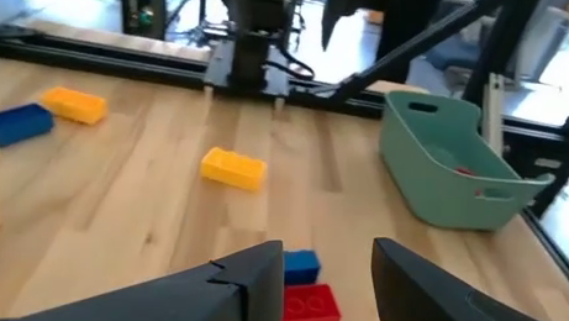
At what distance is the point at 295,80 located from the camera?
0.664 metres

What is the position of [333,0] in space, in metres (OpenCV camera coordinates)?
(0.037, -0.117, 0.302)

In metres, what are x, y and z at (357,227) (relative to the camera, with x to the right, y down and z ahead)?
(0.077, 0.071, 0.414)

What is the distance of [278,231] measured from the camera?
0.387m

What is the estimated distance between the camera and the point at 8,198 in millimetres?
357

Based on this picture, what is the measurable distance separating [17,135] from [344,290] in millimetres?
371

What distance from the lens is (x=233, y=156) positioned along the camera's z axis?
446 millimetres

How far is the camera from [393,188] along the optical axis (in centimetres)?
49.0

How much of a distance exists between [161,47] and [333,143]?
1.219 feet

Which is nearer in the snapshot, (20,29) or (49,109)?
(49,109)

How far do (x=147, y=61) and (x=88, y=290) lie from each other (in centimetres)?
43.8

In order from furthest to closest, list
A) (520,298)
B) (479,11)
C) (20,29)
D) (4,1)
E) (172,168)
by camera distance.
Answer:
(4,1), (20,29), (479,11), (172,168), (520,298)

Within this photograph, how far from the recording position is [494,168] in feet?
1.644

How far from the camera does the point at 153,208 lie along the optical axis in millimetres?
382

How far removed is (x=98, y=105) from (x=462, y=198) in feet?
1.395

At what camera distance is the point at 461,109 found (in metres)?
0.564

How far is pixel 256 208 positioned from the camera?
0.410 metres

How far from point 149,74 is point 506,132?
1.928 ft

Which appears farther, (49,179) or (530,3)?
(530,3)

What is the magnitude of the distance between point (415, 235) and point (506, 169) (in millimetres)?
160

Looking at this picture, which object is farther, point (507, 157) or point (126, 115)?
point (507, 157)

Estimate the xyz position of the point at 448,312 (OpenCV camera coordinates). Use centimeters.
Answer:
(2.7, 2.5, 6.3)

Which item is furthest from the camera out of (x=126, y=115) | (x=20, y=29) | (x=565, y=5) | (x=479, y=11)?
(x=565, y=5)
